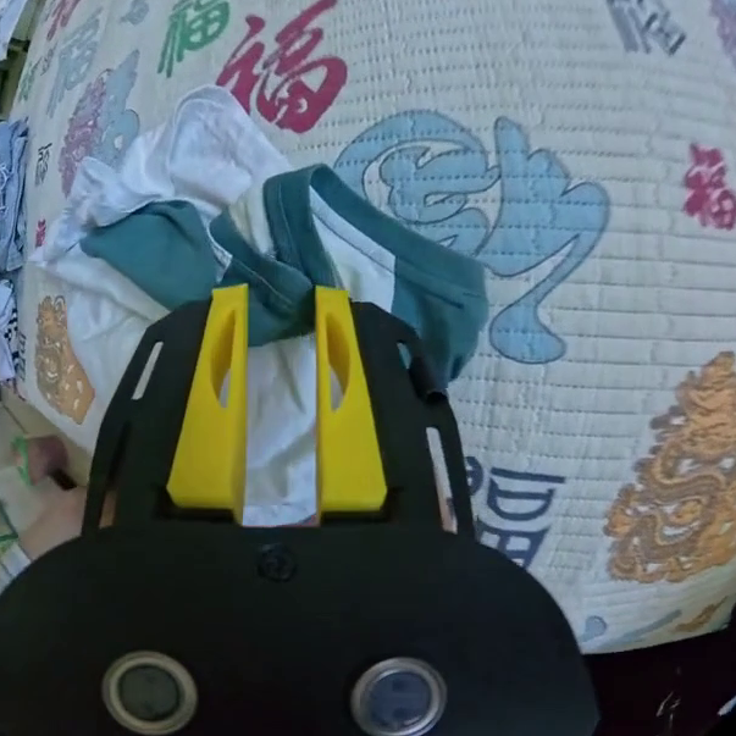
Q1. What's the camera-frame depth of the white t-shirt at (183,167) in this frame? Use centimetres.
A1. 20.0

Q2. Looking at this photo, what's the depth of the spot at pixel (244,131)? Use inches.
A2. 7.4

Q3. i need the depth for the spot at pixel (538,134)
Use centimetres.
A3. 15.4

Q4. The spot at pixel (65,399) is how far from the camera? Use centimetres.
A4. 35.1

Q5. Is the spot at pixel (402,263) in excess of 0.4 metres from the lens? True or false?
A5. False.

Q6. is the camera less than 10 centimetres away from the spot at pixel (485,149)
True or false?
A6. False.

